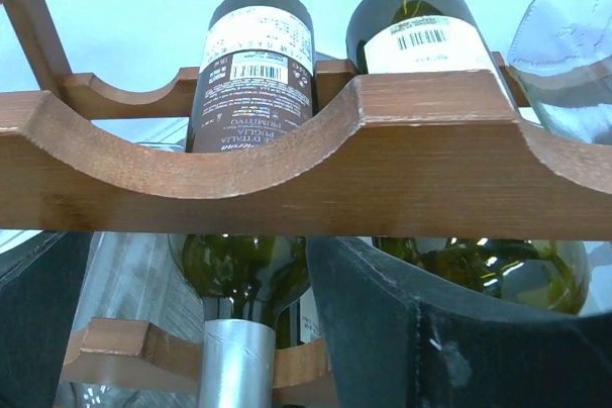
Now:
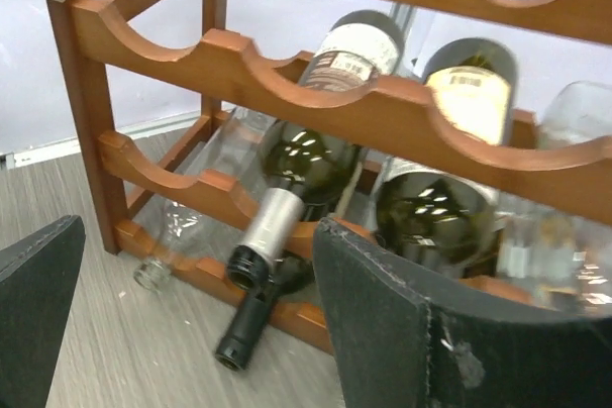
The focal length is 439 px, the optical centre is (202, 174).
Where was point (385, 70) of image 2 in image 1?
[305, 59]
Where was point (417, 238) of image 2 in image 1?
hidden
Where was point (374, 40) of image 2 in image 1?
[273, 24]
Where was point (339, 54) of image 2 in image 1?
[235, 56]
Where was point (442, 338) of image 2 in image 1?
on the gripper
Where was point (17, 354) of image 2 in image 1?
on the gripper
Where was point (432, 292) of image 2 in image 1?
on the gripper
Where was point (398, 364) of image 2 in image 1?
on the gripper
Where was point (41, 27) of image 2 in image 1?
out of view
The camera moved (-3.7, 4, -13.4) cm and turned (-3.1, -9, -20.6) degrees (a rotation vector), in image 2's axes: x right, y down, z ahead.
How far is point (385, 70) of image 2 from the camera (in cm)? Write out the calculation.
Same point in image 1: (305, 59)
Lens distortion: small
With the camera's turn undone = (305, 59) rotated by (3.1, 9, 20.6) degrees = (423, 86)
Shift in x = 423 - 385 = 38 px
Pixels from centre = 423 - 202 = 221 px
Depth = (focal length * move right - pixels from centre * move ahead) / shift = (439 * (-3.7) - 221 * (-13.4)) / 38 = (-1624.3 - (-2961.4)) / 38 = 1337.1 / 38 = 35.2 cm
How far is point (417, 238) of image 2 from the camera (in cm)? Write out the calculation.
Same point in image 1: hidden, so can't triangulate
Depth ~ 27.4 cm
